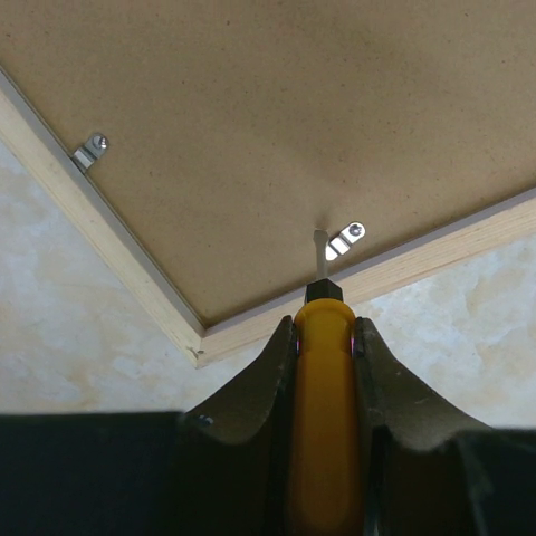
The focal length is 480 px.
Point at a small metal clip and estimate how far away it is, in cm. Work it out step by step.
Position in the image: (86, 155)
Edge pixels: (76, 165), (105, 137)
Size in pixels = sqrt((105 - 76)^2 + (165 - 137)^2) = 40 px
Real size: about 1.7 cm
Depth = focal length * real size / size in pixels = 480 * 1.7 / 40 = 20.4 cm
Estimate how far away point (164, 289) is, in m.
0.219
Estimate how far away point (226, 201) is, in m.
0.203
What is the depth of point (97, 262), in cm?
23.6
